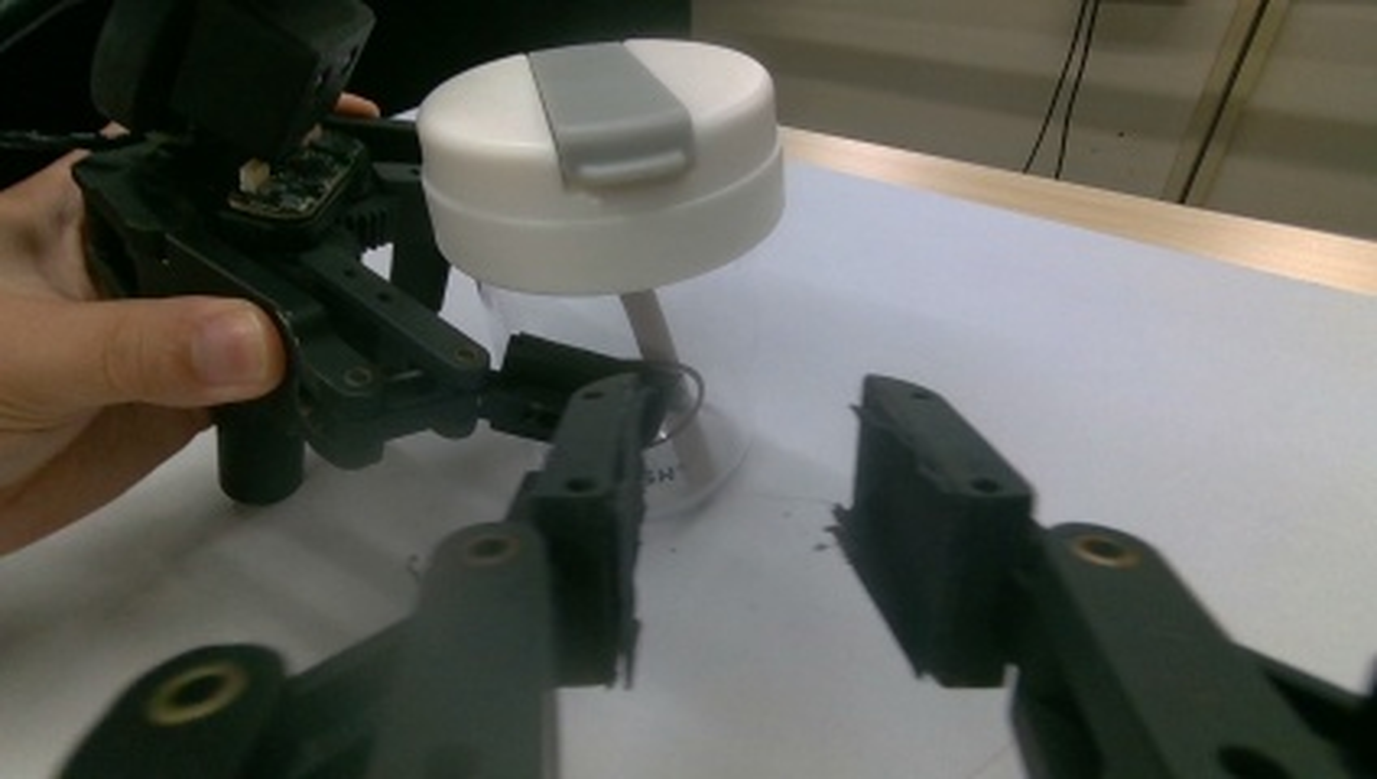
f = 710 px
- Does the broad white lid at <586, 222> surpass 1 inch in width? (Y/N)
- Y
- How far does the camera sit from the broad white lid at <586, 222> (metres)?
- The camera is 0.132 metres from the broad white lid at <586, 222>.
